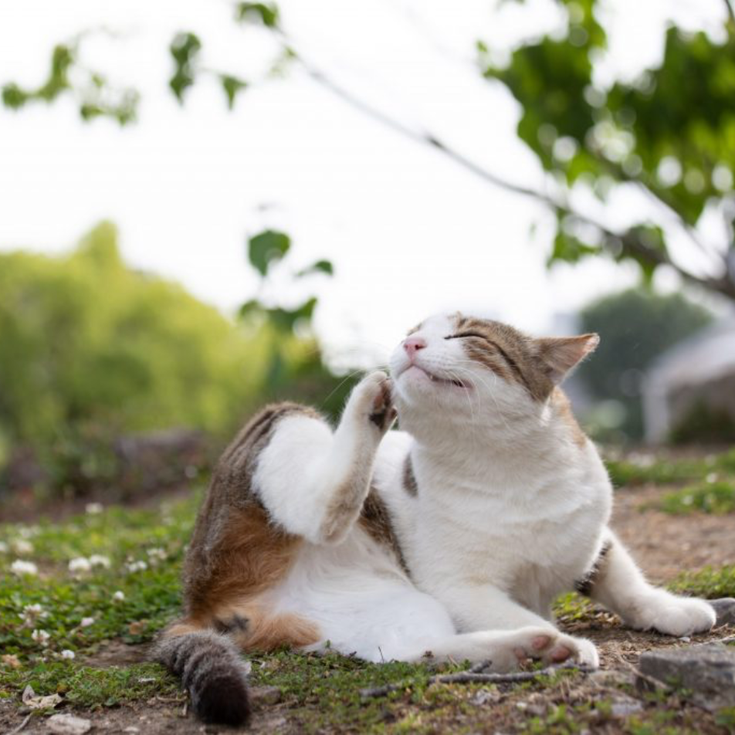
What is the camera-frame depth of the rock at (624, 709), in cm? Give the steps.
Opposite edges: (610, 709), (642, 705)
True span across the line of sight ~ 8.0 cm
Span in the image = sqrt((642 - 610)**2 + (709 - 705)**2) = 32 px
Focal length ~ 980 px
Depth = focal length * true span / span in the image = 980 * 8.0 / 32 = 245.0 cm
